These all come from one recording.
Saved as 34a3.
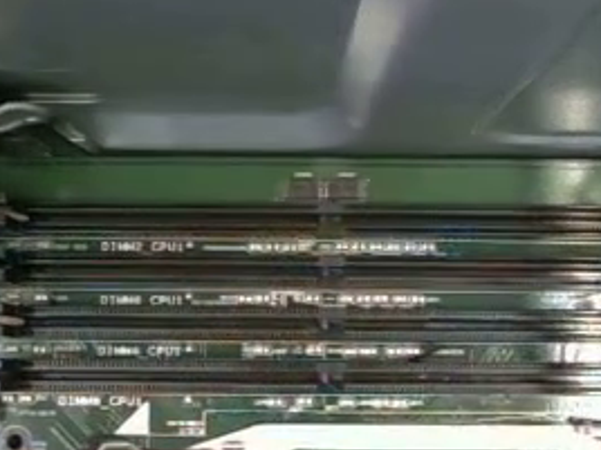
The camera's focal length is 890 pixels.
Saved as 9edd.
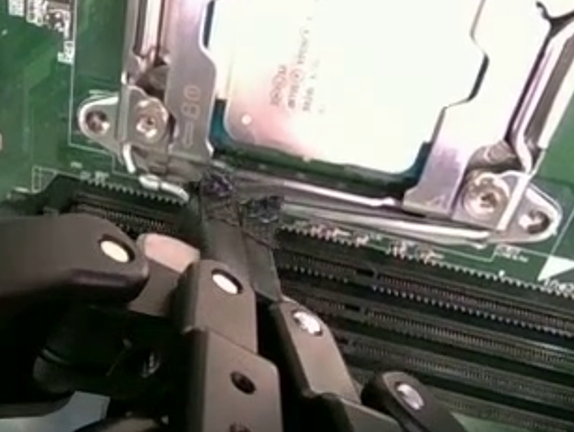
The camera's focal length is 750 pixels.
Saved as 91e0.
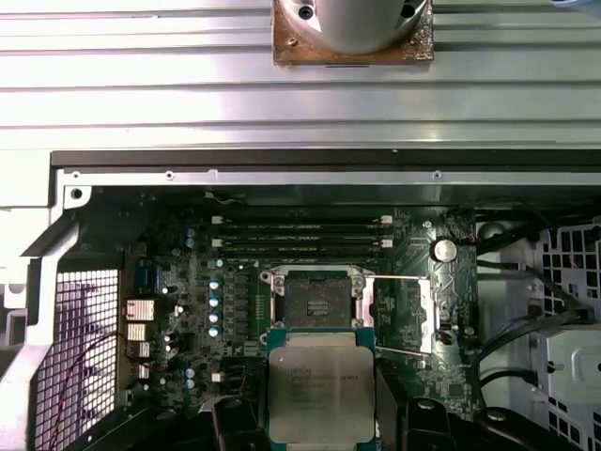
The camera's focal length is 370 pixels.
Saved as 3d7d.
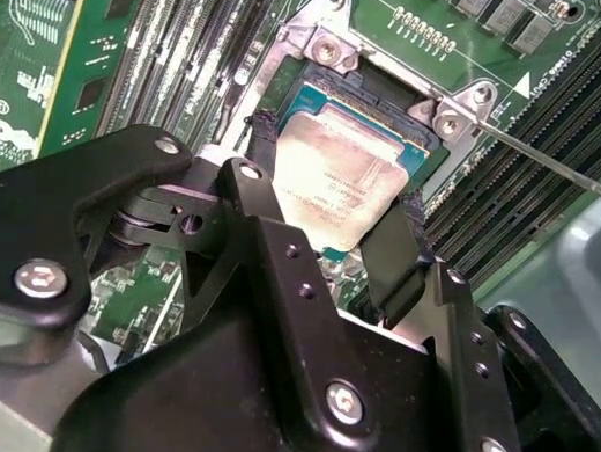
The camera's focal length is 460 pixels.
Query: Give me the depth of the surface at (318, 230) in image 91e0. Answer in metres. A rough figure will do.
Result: Approximately 0.34 m
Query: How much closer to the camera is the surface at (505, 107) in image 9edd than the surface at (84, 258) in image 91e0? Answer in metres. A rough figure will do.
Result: 0.11 m
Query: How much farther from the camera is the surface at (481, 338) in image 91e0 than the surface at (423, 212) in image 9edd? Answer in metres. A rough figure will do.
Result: 0.18 m
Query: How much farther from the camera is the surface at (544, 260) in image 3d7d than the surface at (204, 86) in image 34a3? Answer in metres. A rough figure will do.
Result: 0.03 m
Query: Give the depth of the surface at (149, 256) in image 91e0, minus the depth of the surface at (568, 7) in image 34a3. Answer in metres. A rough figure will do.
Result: 0.22 m
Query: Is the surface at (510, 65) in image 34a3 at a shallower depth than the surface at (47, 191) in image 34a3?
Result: Yes
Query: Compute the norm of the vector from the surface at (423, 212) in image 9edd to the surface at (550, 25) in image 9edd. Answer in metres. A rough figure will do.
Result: Approximately 0.04 m
